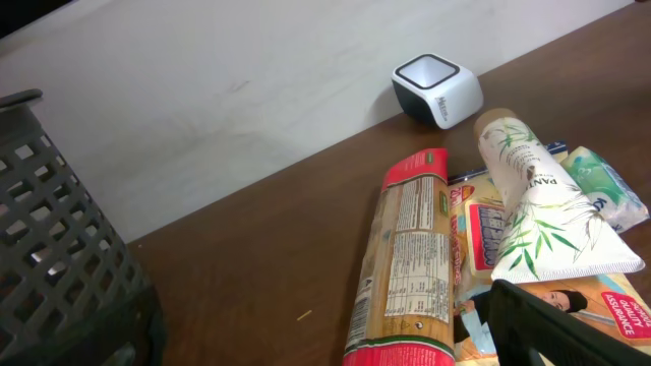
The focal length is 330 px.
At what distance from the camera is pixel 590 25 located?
1.934 ft

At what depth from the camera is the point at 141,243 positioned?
0.60m

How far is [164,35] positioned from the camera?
491 mm

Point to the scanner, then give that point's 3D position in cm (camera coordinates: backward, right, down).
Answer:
(436, 90), at (-47.5, 15.8, -13.4)

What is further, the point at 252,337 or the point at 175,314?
the point at 175,314

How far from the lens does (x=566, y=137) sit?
37.3 cm

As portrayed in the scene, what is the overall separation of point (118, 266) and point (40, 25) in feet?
1.22

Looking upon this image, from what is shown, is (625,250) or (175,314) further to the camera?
(175,314)

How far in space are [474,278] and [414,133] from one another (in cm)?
32.9

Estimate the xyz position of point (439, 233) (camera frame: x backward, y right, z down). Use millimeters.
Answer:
(-277, 94, 42)

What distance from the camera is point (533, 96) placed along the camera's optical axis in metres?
0.47

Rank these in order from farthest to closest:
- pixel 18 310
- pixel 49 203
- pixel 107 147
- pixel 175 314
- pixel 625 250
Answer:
pixel 107 147 > pixel 175 314 > pixel 49 203 > pixel 18 310 > pixel 625 250

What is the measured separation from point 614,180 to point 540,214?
0.06 metres

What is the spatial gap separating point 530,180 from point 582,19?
56.8 cm

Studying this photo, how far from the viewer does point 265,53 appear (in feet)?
1.73

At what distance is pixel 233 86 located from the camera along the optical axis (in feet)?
1.77

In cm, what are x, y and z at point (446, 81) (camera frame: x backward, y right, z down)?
(-48.0, 17.3, -14.9)

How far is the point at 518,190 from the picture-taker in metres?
0.24
